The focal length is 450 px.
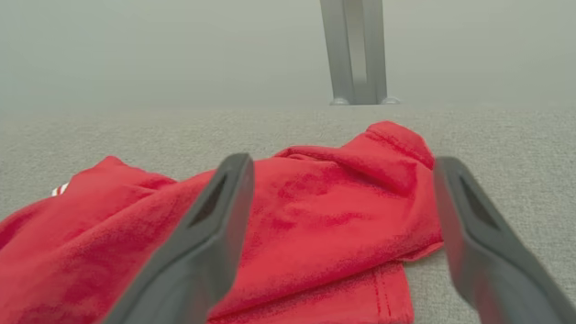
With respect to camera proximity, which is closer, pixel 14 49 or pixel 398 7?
pixel 398 7

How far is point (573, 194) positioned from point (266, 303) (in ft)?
0.683

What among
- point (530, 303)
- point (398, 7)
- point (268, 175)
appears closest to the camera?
point (530, 303)

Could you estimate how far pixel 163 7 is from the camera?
30.65 inches

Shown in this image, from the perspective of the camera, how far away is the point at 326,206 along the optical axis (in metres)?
0.276

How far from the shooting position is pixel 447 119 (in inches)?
15.74

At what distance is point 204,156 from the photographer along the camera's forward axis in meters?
0.402

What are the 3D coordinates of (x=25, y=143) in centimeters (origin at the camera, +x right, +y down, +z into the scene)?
(-27.5, -2.0, 49.3)

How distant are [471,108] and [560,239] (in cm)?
18.7

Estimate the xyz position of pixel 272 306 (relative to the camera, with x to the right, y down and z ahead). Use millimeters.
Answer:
(-8, 76, 246)

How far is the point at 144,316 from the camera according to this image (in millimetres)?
71

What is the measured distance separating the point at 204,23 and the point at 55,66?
1.123 feet

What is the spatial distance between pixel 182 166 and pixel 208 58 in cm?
46.1

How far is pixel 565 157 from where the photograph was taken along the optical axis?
12.55 inches

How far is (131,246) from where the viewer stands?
0.237m

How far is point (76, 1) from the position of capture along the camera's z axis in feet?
2.676

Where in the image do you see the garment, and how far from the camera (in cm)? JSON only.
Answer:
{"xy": [308, 215], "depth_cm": 27.0}

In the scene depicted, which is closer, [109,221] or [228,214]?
[228,214]
